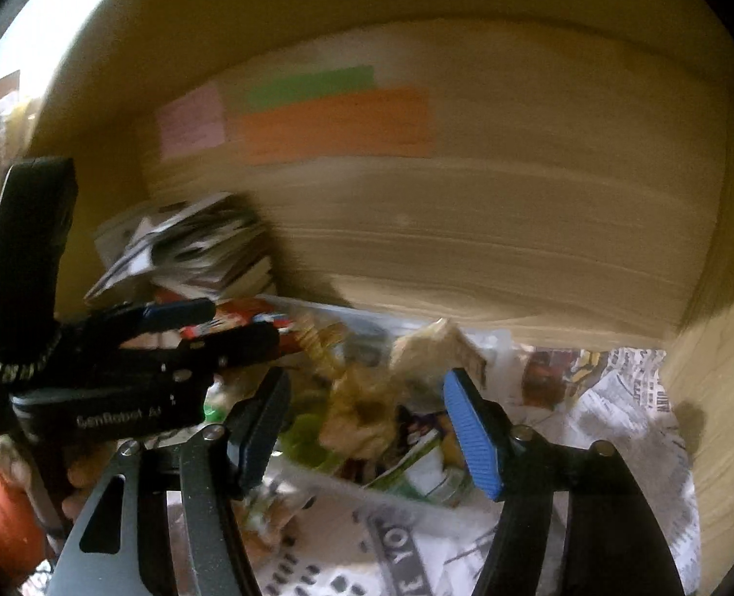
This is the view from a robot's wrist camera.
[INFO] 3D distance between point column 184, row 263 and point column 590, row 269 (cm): 40.4
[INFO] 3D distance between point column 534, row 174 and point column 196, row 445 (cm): 27.6
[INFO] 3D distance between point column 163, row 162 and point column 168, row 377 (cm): 41.9
